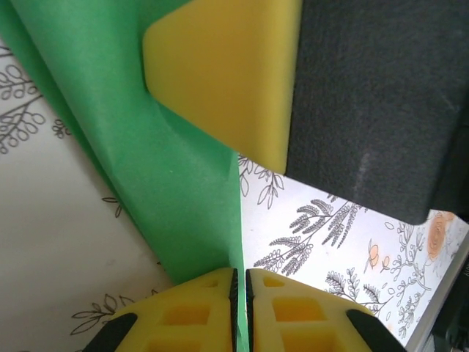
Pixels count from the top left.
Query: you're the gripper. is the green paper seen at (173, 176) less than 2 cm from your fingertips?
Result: no
